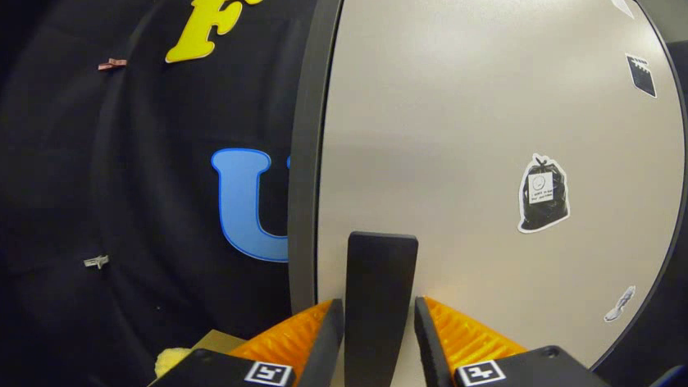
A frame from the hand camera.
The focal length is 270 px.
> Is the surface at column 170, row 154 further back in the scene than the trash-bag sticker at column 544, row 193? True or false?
True
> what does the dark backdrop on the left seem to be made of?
black fabric
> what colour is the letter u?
blue
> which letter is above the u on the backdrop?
the letter f
